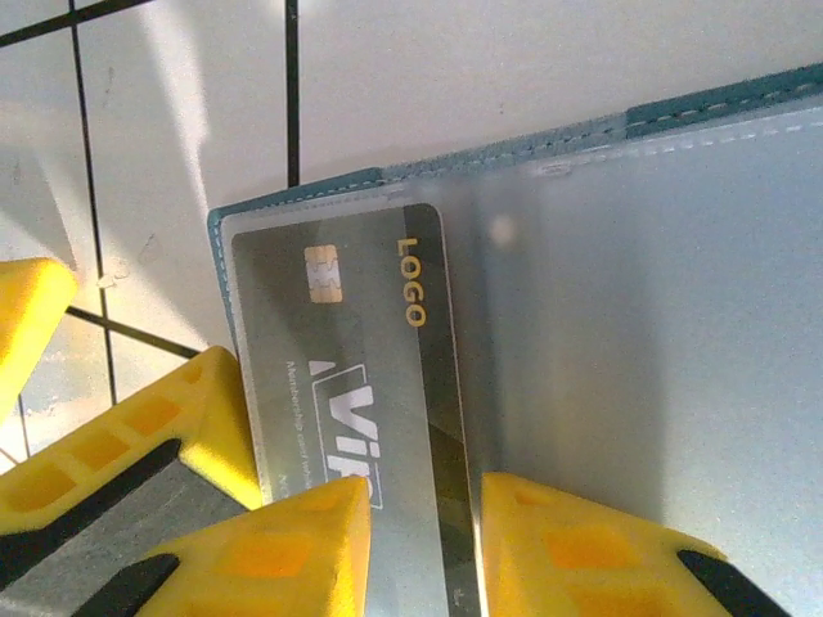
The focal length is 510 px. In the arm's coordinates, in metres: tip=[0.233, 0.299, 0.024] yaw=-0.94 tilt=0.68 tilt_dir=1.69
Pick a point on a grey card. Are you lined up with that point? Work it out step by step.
Grey card: at (349, 373)
Going straight down, the gripper lands at: (434, 492)
Gap right in the picture ~ -0.018 m
Gap up in the picture ~ 0.022 m
Picture right, in the arm's axes = (cos(yaw), sin(yaw)) = (cos(-0.94), sin(-0.94)) = (0.590, -0.808)
Picture up, in the arm's axes = (-sin(yaw), cos(yaw)) = (0.808, 0.590)
Move = gap right * picture right + gap up * picture up = -0.018 * (0.590, -0.808) + 0.022 * (0.808, 0.590) = (0.007, 0.028) m
Goal = tip + move = (0.233, 0.299) + (0.007, 0.028) = (0.240, 0.327) m
Length of the move = sqrt(0.007**2 + 0.028**2) = 0.029 m
Lined up (within 0.02 m)? 0.029 >= 0.02, so no
